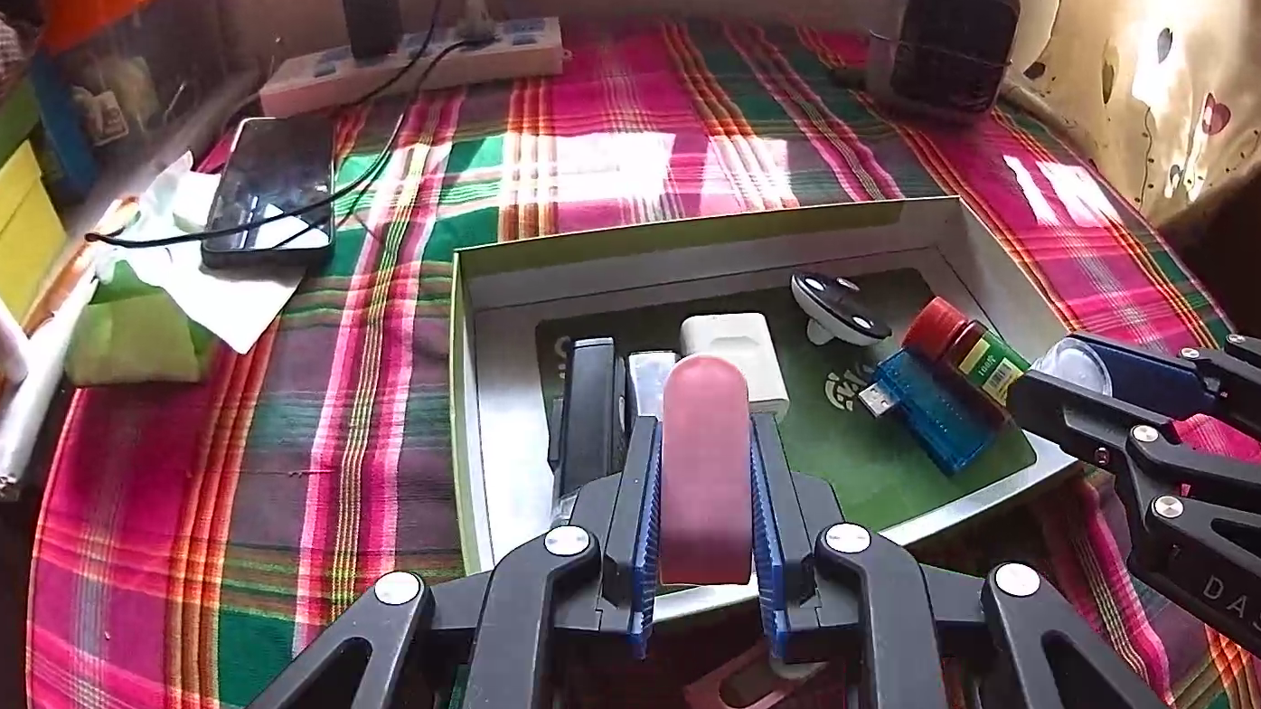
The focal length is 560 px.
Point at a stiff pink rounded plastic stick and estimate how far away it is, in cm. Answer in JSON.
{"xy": [706, 517], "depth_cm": 10.1}
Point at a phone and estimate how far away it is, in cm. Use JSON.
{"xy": [279, 165], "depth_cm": 26.0}
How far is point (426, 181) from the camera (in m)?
0.289
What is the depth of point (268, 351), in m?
0.197
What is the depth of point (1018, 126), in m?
0.451
